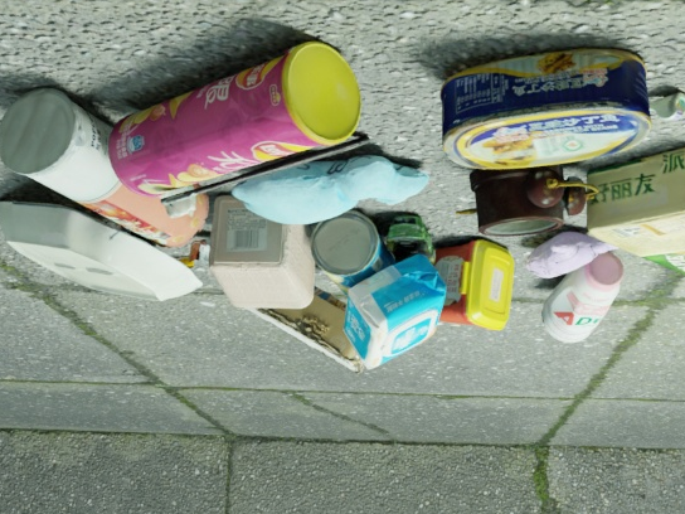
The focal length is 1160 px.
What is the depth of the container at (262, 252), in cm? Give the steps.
Edge pixels: (238, 200), (238, 307)
Physical size ≈ 10.7 cm
Size in pixels = 307 - 200 = 107 px
Depth = focal length × physical size / size in pixels = 1160 × 10.7 / 107 = 116.0 cm
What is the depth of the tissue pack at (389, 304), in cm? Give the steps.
Edge pixels: (347, 338), (445, 282)
Physical size ≈ 11.6 cm
Size in pixels = √((445 - 347)² + (338 - 282)²) = 113 px
Depth = focal length × physical size / size in pixels = 1160 × 11.6 / 113 = 119.1 cm
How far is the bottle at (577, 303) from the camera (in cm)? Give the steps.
Edge pixels: (617, 256), (552, 337)
Physical size ≈ 11.9 cm
Size in pixels = √((617 - 552)² + (337 - 256)²) = 104 px
Depth = focal length × physical size / size in pixels = 1160 × 11.9 / 104 = 132.7 cm
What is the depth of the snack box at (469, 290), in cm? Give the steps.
Edge pixels: (477, 238), (477, 326)
Physical size ≈ 9.6 cm
Size in pixels = 326 - 238 = 88 px
Depth = focal length × physical size / size in pixels = 1160 × 9.6 / 88 = 126.5 cm
